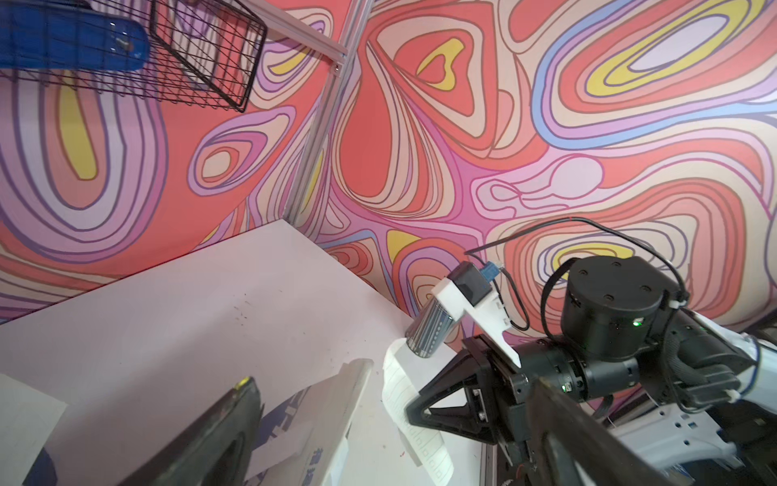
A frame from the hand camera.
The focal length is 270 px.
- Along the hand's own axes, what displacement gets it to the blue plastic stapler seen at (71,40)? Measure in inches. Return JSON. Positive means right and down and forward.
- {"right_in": -8.7, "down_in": -4.6, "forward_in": 6.4}
